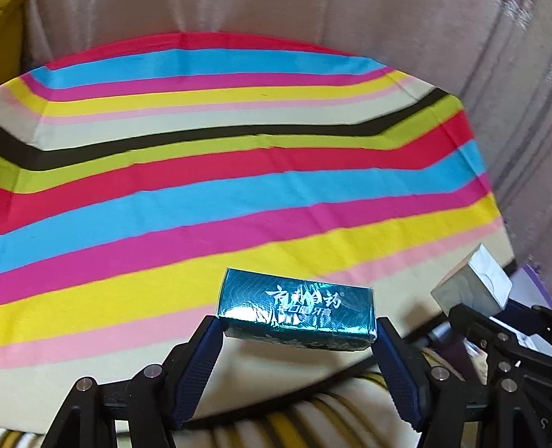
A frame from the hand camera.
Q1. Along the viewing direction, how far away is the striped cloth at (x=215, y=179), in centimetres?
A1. 29.9 cm.

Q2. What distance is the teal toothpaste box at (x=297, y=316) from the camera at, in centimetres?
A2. 10.0 cm.

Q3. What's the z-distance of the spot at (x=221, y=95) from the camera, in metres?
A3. 0.455 m.

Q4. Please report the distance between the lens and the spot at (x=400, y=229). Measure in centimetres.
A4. 29.2 cm.

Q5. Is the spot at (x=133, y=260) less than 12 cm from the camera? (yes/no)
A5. No.

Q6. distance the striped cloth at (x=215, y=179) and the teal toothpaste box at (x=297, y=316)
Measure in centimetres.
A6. 23.3 cm.

